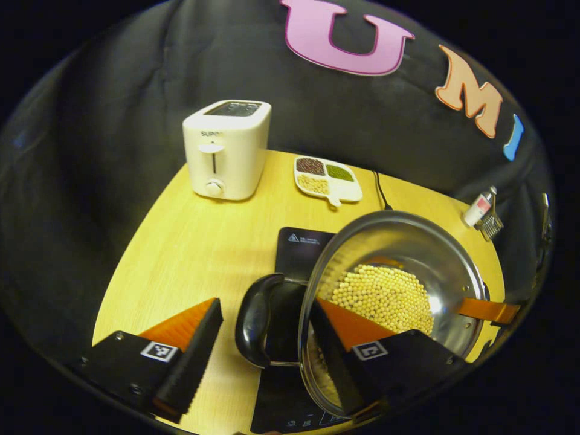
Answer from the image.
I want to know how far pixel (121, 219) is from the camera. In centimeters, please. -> approx. 37.1 cm
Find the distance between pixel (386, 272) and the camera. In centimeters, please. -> approx. 20.6 cm
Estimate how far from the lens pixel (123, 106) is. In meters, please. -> approx. 0.235 m
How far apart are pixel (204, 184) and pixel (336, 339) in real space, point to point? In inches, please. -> approx. 11.1 in
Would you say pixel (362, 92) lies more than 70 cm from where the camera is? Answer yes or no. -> no
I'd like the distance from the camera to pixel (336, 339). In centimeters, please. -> approx. 8.7 cm
